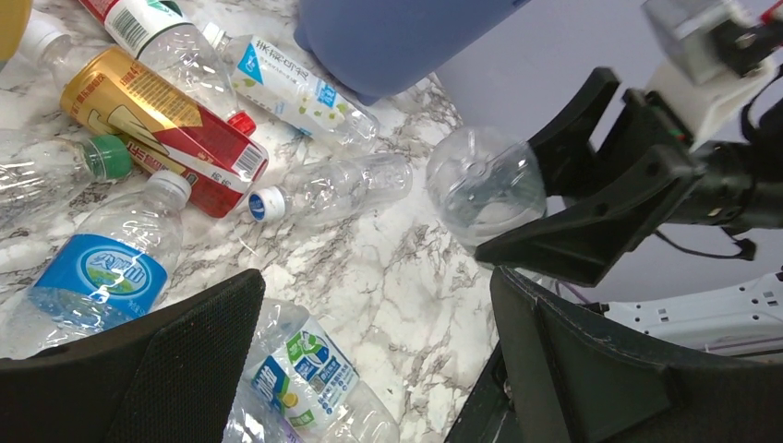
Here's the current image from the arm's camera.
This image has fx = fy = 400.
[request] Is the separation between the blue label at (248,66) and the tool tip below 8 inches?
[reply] No.
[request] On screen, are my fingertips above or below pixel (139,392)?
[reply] Above.
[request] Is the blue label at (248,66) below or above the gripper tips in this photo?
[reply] Above.
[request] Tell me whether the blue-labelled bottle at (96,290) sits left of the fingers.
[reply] Yes.
